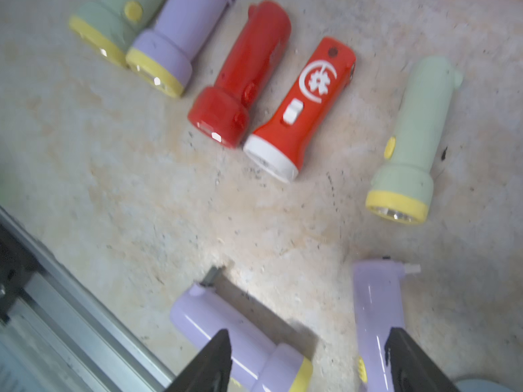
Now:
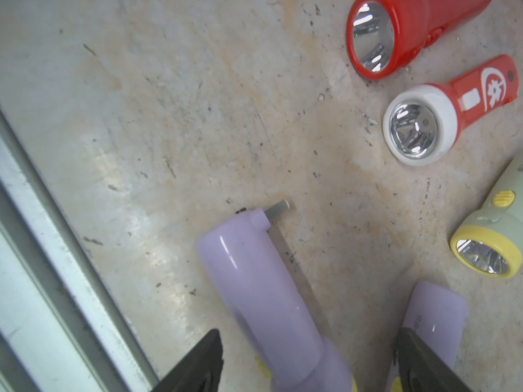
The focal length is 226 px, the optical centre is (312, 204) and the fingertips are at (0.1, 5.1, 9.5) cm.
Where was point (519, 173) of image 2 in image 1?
[399, 112]
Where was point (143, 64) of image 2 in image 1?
[129, 237]
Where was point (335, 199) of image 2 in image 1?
[257, 239]
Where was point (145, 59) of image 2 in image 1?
[128, 234]
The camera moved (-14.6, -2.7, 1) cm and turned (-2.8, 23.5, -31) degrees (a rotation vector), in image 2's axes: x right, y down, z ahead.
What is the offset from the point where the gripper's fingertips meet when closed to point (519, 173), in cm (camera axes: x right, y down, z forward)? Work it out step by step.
In image 1: (399, 112)
Lens distortion: small
Without the rotation = (399, 112) rotated by (2.8, -23.5, 31) degrees = (341, 139)
Shift in x = 341 - 519 = -178 px
Pixels from centre = 341 - 312 = 29 px
Depth = (focal length * move right - pixels from centre * move ahead) / shift = (226 * (-14.6) - 29 * 1) / (-178) = (-3299.6 - 29) / (-178) = -3328.6 / (-178) = 18.7 cm
Right of the camera ~ 17.3 cm
Down from the camera ~ -2.5 cm
From the fingertips = (right, down, depth) - fingertips = (17.3, -2.5, 18.7) - (0.1, 5.1, 9.5) = (17.2, -7.6, 9.2) cm
Is that point where the fingertips would close? no
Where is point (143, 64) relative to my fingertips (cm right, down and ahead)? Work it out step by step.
In image 1: (129, 237)
Lens distortion: small
Without the rotation = (129, 237) rotated by (2.8, -23.5, 31) degrees = (-97, 42)
Shift in x = -97 - 143 = -240 px
Pixels from centre = -97 - 312 = -409 px
Depth = (focal length * move right - pixels from centre * move ahead) / shift = (226 * (-14.6) - (-409) * 1) / (-240) = (-3299.6 - (-409)) / (-240) = -2890.6 / (-240) = 12.0 cm
Right of the camera ~ -9.0 cm
Down from the camera ~ -7.0 cm
From the fingertips = (right, down, depth) - fingertips = (-9.0, -7.0, 12.0) - (0.1, 5.1, 9.5) = (-9.1, -12.1, 2.5) cm
Is that point where the fingertips would close? no
